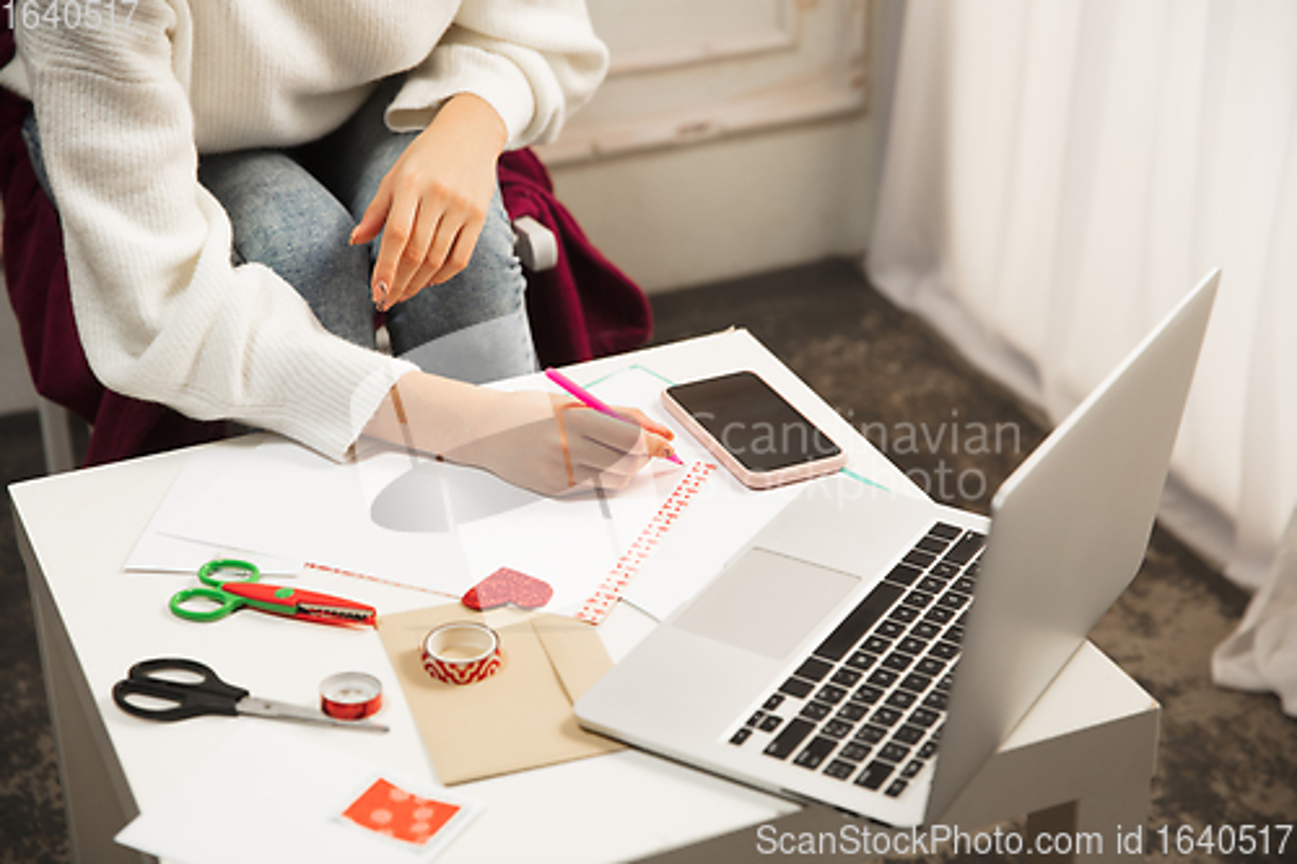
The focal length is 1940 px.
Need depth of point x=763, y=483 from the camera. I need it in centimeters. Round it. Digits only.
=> 138
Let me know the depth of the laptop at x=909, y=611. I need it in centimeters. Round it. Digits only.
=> 123
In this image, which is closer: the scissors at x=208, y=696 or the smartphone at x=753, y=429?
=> scissors
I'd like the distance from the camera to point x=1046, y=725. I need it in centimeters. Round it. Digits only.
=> 115
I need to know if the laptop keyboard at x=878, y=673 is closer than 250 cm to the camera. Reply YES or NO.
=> YES
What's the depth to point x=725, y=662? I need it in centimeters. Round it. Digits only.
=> 119
